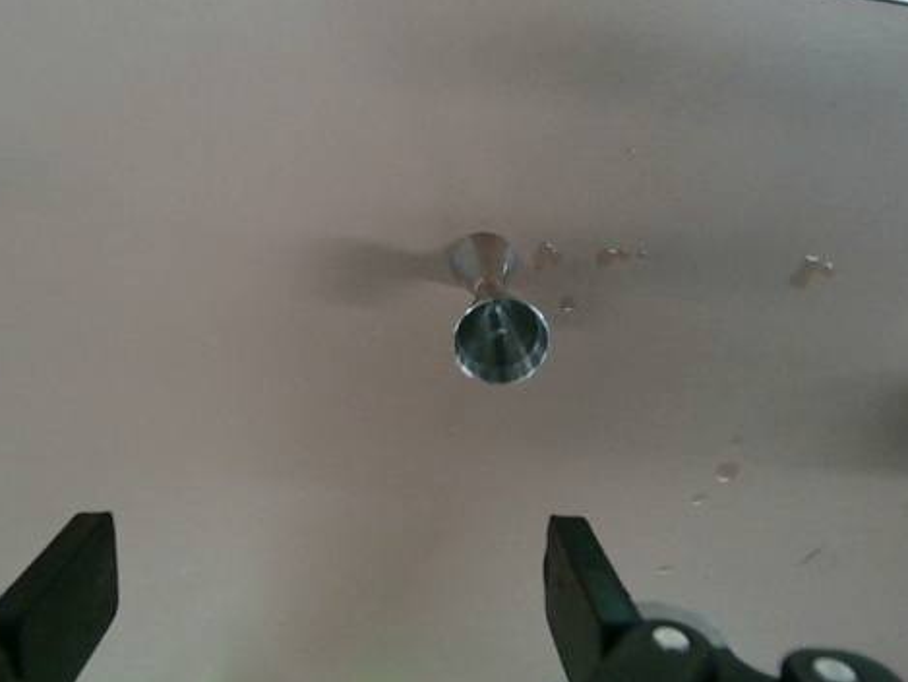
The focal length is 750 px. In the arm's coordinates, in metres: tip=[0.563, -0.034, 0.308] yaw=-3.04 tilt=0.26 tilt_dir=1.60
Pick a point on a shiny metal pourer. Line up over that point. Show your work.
Shiny metal pourer: pixel (502, 328)
Where the gripper would land: (369, 201)
Gap right in the image ≈ 0.067 m
Gap up in the image ≈ -0.037 m
Image right, in the arm's axes = (cos(yaw), sin(yaw)) = (cos(-3.04), sin(-3.04)) = (-0.995, -0.101)
Image up, in the arm's axes = (-sin(yaw), cos(yaw)) = (0.101, -0.995)
Move = gap right × image right + gap up × image up = 0.067 × (-0.995, -0.101) + (-0.037) × (0.101, -0.995) = (-0.070, 0.030) m
Goal = tip + move = (0.563, -0.034) + (-0.070, 0.030) = (0.493, -0.004) m
Length of the move = √((-0.070)² + 0.030²) = 0.076 m
Lined up to begin with (within 0.02 m)? 0.076 ≥ 0.02, so no
